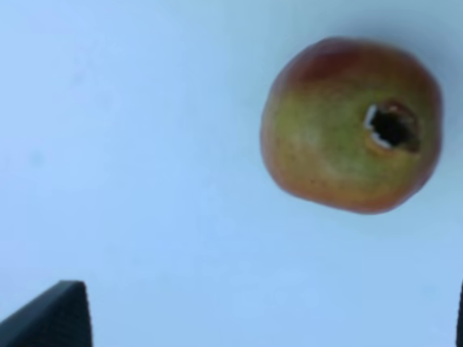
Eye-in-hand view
To point the jaws dead-on at the pomegranate, how much should they move horizontally and vertically in the end effector's frame?
right 0.031 m, then up 0.024 m
Tell me whether the jaws would still fall short of the pomegranate once pushed 0.2 m along their axis.
no
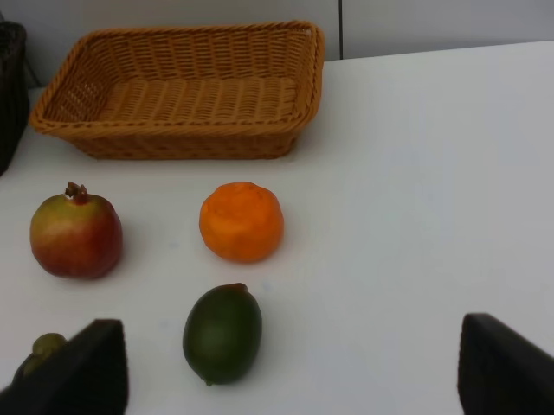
To point the jaws dead-on at the mangosteen, how much should they move horizontally and vertically in the end effector's frame?
left 0.167 m, then down 0.154 m
Tell me whether the jaws would still fall short of the mangosteen once pushed 0.08 m along their axis.
yes
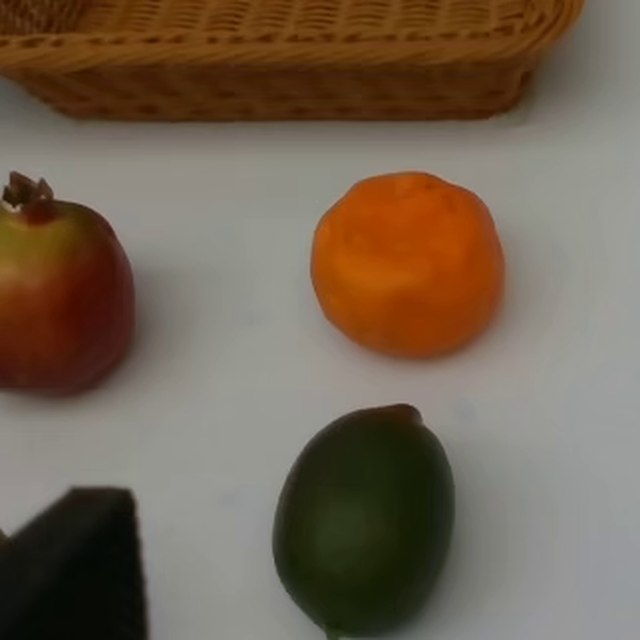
Tell me whether the jaws would still fall short of the pomegranate once pushed 0.5 m along their axis.
no
